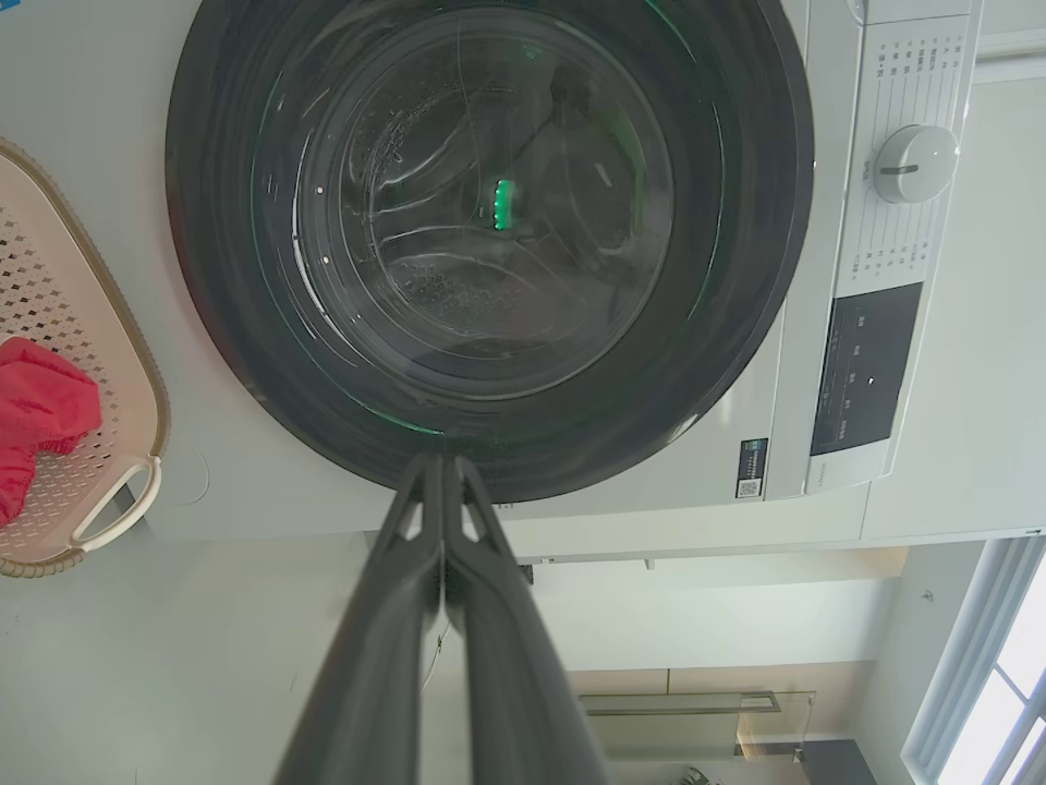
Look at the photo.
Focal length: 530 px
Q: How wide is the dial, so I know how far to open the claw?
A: 0.055 m.
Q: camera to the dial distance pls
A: 0.335 m.
